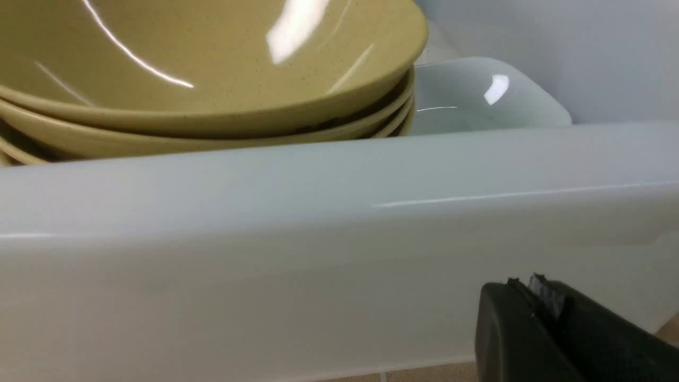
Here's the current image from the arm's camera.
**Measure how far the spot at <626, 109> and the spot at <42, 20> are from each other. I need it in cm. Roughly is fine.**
34 cm

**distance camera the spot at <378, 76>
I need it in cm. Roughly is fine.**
21 cm

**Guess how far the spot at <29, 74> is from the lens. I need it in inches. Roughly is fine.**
9 in

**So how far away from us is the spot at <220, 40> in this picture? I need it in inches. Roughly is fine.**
13 in

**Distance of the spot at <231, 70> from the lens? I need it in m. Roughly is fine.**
0.33 m

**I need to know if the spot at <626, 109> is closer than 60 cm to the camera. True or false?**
true

